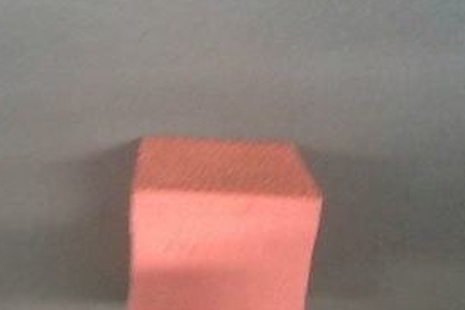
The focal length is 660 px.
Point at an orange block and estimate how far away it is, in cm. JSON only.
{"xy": [224, 219], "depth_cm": 20.3}
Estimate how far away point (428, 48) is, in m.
0.24
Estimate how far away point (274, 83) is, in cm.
24.9
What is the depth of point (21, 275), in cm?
27.5
